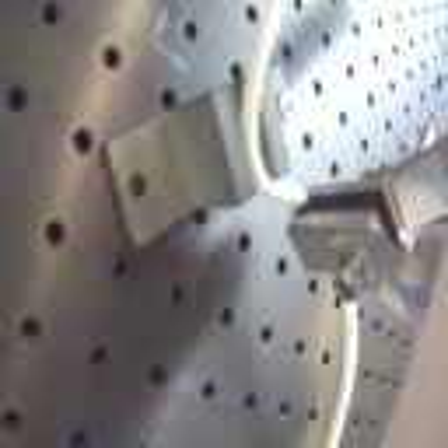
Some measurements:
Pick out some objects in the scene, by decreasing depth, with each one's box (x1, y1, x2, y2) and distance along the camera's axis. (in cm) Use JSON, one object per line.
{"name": "metal angle bracket", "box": [105, 66, 290, 248], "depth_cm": 13.1}
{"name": "white cable", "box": [242, 0, 308, 206], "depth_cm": 12.8}

